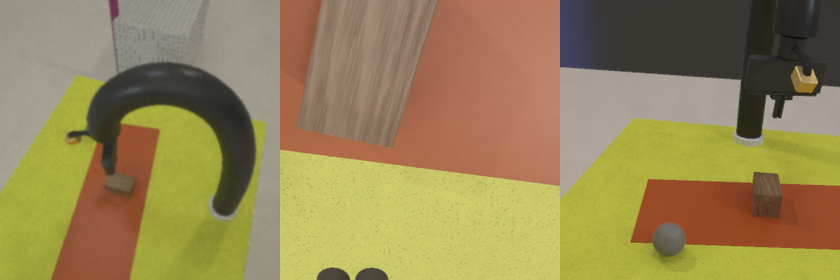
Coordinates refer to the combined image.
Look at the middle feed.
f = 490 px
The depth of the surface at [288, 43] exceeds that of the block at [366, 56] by 4.9 cm.
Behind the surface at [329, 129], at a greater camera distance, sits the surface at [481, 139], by 7.6 cm.
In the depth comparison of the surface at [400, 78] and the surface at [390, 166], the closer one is the surface at [400, 78].
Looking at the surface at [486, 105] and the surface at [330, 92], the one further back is the surface at [486, 105].
